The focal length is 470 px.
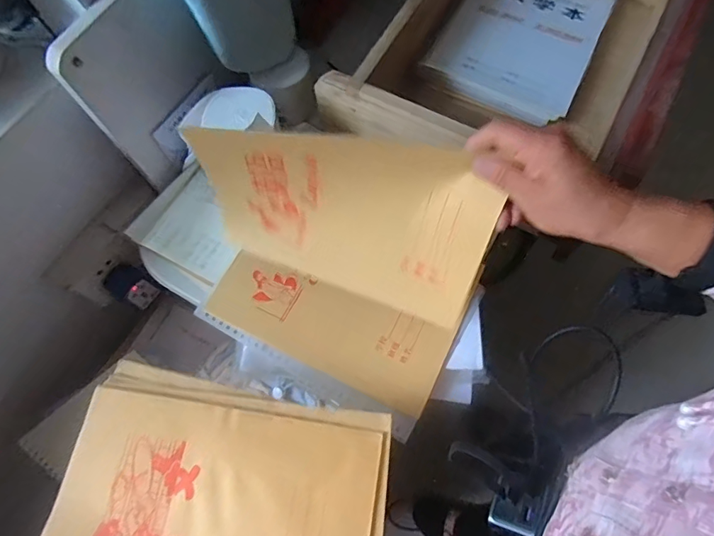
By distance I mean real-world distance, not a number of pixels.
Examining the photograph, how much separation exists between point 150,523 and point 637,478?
1.194 feet

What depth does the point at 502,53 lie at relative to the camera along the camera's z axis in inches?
24.35

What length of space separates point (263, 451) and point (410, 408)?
154 millimetres

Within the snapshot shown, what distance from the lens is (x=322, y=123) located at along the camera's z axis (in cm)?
64.9

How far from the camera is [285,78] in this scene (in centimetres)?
58.5

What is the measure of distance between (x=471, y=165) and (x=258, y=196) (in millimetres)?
199

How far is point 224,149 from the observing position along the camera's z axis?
380mm

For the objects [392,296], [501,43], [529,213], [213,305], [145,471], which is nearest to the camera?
[529,213]

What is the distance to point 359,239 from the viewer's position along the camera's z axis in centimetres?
44.6

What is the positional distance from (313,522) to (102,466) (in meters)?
0.180

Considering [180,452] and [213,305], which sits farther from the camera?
[213,305]

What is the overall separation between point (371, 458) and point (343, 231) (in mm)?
204

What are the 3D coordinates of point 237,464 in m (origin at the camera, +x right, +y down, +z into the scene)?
(-0.099, 0.163, 0.392)

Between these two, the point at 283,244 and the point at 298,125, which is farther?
the point at 298,125

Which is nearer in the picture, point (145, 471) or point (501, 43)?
point (145, 471)

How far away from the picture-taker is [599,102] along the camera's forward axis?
2.111 feet

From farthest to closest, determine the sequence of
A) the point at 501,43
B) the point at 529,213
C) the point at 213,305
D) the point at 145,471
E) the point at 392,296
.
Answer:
the point at 501,43
the point at 213,305
the point at 392,296
the point at 145,471
the point at 529,213

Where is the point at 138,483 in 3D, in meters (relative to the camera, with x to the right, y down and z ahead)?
(-0.180, 0.178, 0.391)

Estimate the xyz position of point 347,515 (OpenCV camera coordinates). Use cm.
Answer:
(-0.8, 20.1, 38.3)

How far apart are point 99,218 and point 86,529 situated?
1.213ft

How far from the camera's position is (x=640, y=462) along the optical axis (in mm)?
308

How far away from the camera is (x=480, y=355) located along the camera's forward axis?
492mm

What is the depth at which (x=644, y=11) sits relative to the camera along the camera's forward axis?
2.216 ft
